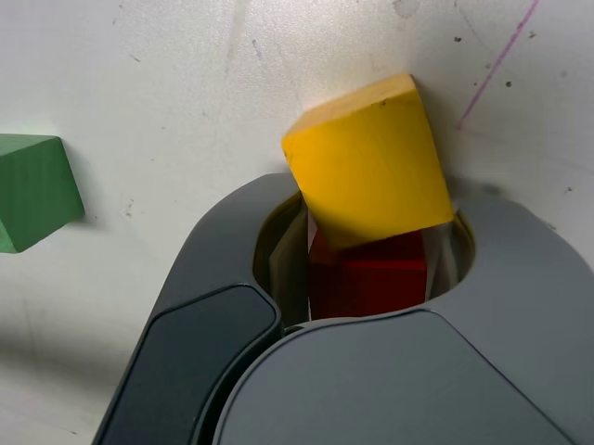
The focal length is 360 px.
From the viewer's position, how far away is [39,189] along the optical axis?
0.532ft

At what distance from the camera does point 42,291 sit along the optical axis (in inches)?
9.07

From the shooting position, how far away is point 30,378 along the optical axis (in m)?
0.291

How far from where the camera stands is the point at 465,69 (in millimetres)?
119

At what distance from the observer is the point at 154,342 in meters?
0.067

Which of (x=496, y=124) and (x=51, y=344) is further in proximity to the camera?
(x=51, y=344)

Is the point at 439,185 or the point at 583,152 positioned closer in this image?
the point at 439,185

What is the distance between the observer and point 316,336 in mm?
63

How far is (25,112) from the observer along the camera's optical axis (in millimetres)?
165

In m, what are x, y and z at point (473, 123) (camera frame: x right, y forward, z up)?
(0.063, 0.127, 0.035)

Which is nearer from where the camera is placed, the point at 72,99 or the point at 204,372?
the point at 204,372

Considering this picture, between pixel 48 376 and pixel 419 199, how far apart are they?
321mm

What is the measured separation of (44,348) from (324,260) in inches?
10.16

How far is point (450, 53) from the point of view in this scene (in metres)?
0.117

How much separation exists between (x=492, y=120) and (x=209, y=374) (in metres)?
0.121

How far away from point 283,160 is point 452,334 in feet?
0.340

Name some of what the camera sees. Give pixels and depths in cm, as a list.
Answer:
- red cube (367, 274): 11.2 cm

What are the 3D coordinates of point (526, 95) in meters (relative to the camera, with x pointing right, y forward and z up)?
(0.077, 0.118, 0.042)
